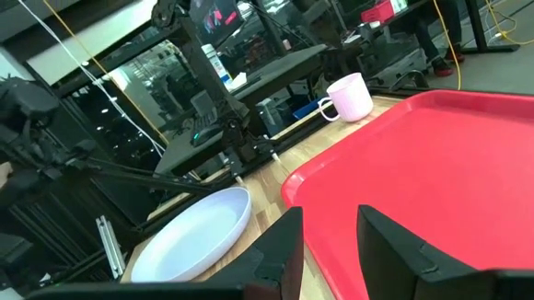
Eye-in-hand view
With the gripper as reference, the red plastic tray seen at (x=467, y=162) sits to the right.
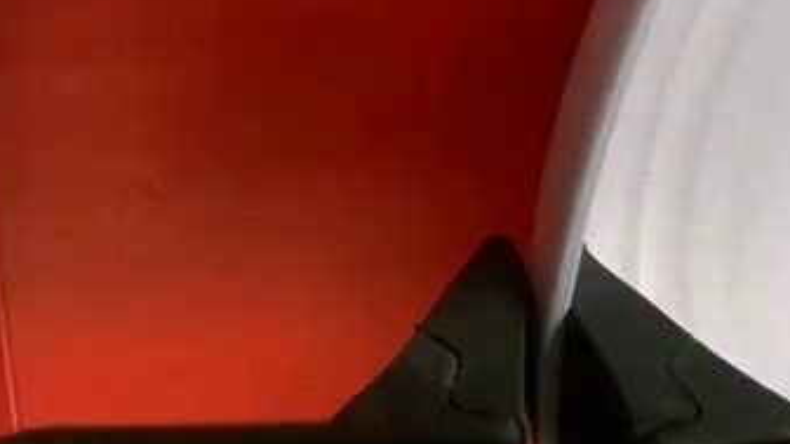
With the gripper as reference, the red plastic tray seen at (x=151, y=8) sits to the left.
